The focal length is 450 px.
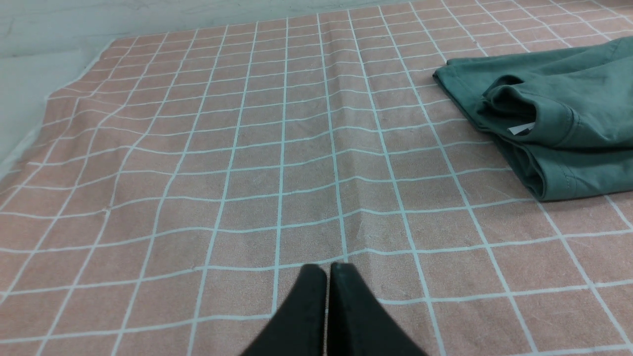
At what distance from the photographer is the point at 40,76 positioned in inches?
25.81

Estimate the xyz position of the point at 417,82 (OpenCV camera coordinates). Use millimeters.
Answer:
(107, -110, 488)

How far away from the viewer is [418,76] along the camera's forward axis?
0.498 metres

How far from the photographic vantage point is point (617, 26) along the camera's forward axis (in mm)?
551

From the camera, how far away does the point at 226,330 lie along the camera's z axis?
0.869ft

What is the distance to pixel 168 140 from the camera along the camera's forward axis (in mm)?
452

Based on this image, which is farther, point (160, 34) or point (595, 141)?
point (160, 34)

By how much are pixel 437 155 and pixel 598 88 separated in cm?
14.1

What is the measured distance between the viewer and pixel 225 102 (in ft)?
1.660

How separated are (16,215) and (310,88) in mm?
309

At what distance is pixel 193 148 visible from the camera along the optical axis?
1.427 ft

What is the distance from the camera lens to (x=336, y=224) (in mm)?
324

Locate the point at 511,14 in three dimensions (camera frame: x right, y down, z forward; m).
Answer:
(0.263, -0.232, 0.615)

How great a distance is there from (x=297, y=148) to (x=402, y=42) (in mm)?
258

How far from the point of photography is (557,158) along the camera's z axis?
12.56 inches

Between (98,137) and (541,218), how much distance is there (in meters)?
0.402

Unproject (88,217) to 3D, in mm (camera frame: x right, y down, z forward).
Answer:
(-188, 27, 366)

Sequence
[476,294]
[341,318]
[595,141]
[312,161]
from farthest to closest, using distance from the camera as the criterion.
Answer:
[312,161]
[595,141]
[476,294]
[341,318]

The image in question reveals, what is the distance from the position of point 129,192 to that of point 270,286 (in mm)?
170

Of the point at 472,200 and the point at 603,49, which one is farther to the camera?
the point at 603,49

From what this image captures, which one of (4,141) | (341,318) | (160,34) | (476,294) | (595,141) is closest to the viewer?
(341,318)

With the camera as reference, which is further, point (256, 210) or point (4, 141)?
point (4, 141)

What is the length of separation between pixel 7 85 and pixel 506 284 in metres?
0.699
